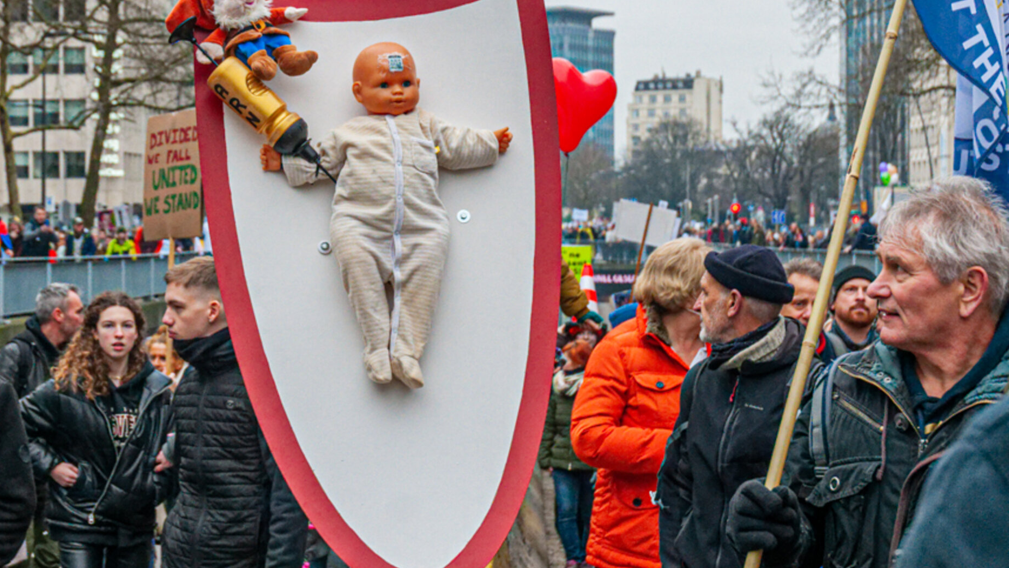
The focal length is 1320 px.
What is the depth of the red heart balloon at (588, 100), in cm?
446.1
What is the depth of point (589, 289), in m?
8.44
